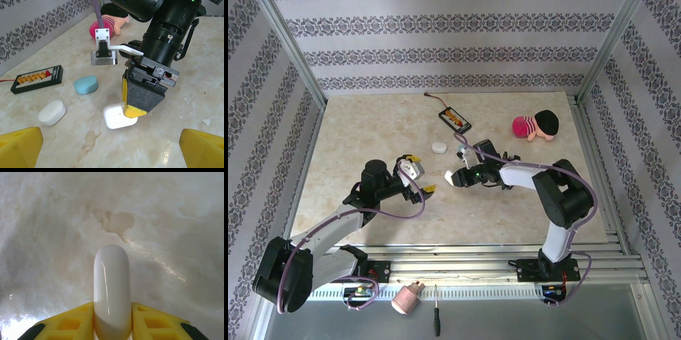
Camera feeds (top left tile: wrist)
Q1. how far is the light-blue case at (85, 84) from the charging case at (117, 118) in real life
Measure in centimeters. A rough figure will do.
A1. About 14 cm, straight-line.

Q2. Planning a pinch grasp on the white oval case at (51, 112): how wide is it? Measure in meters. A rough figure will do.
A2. 0.06 m

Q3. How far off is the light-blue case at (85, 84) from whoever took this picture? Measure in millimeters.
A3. 334 mm.

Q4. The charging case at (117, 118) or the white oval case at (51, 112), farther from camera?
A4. The more distant is the white oval case.

